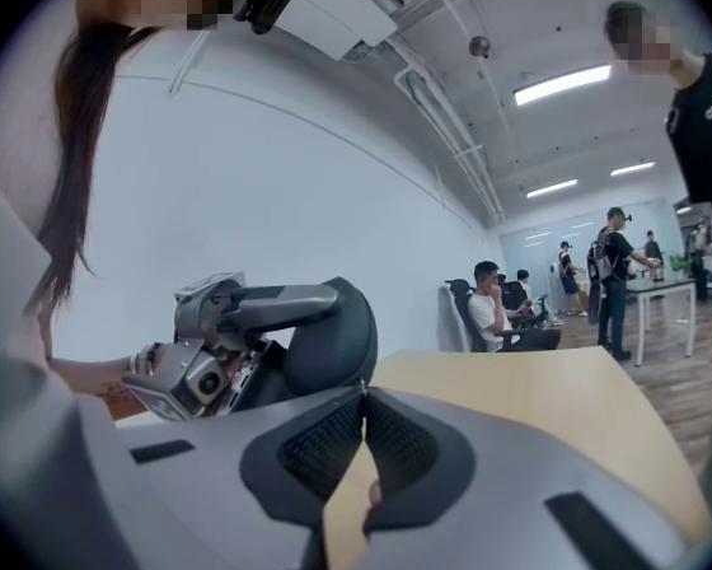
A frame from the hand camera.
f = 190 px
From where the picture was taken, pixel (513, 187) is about 367cm away.
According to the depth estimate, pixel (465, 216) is 283cm from the camera.
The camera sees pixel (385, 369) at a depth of 82cm.
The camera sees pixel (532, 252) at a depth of 344cm.
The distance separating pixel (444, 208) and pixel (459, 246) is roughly 53cm.
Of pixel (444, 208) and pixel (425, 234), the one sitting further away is pixel (444, 208).
